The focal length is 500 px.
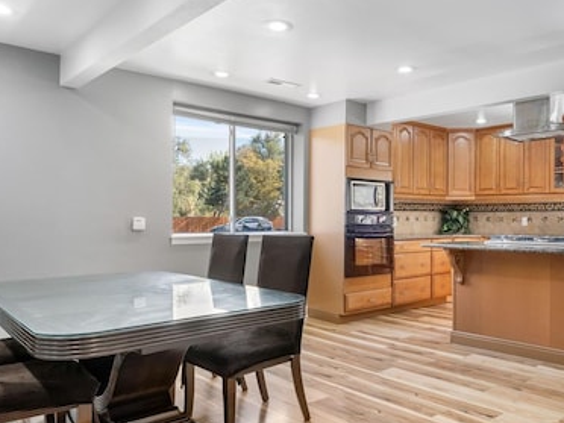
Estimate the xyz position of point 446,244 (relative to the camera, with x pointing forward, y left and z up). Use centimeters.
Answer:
(405, -139, -28)

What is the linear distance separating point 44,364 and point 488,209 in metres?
6.07

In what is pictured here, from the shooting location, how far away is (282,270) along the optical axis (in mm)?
2940

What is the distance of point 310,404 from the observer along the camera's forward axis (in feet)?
9.61

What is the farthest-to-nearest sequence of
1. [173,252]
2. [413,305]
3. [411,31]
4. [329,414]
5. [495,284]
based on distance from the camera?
[413,305], [173,252], [495,284], [411,31], [329,414]

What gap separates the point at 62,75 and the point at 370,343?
3283 mm

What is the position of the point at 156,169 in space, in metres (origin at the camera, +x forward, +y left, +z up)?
(4.60, 1.08, 0.37)

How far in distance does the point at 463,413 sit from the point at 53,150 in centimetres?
348

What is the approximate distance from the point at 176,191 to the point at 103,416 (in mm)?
2749

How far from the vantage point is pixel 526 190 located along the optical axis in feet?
19.7

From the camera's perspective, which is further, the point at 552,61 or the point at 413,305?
the point at 413,305

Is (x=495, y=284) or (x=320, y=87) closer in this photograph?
(x=495, y=284)

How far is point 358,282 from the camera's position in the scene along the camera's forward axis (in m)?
5.31

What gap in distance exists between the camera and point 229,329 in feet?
6.70

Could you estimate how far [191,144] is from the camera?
500 cm

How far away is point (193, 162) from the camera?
16.4 ft

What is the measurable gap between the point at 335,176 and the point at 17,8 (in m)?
3.12

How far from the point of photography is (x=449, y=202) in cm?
701

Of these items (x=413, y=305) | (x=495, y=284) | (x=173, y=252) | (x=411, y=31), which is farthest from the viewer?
(x=413, y=305)

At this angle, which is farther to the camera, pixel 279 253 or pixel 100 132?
pixel 100 132

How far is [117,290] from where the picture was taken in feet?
8.81

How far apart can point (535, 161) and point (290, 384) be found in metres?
4.45

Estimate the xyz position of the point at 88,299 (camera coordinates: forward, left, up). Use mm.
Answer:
(2407, 868, -404)
